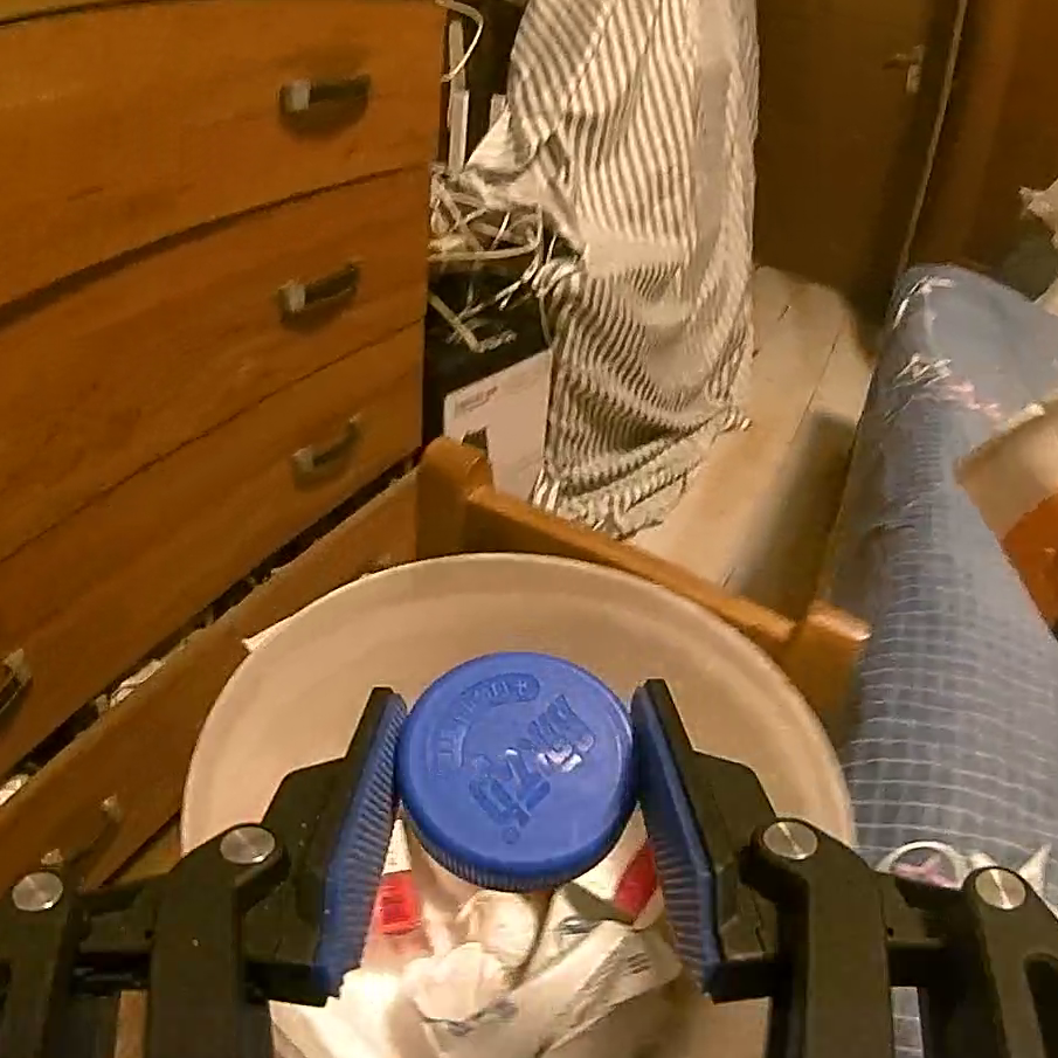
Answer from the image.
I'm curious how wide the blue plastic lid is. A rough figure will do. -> 0.03 m, roughly.
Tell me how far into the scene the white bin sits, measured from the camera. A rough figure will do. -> It's roughly 0.30 m from the lens.
